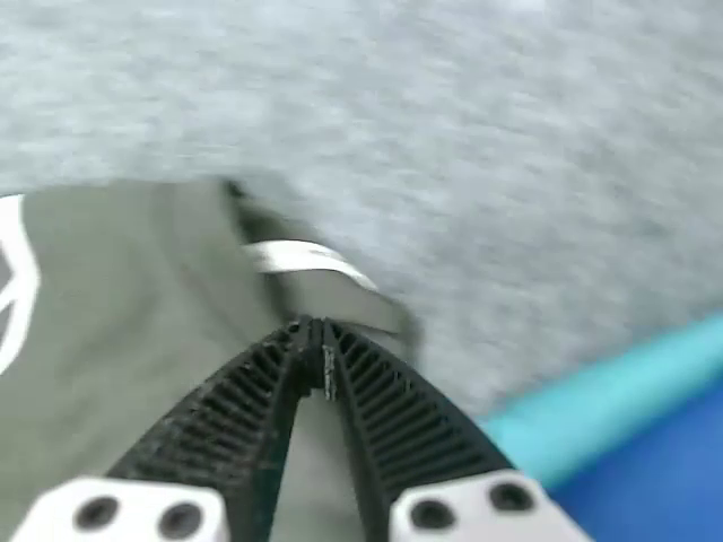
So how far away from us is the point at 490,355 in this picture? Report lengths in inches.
Around 7.3 in.
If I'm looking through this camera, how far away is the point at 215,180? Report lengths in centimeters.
Around 17.2 cm.
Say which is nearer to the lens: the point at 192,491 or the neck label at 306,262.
The point at 192,491.
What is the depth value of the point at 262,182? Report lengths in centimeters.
Around 17.4 cm.
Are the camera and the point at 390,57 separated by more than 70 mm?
Yep.
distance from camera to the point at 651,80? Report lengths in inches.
Around 6.9 in.
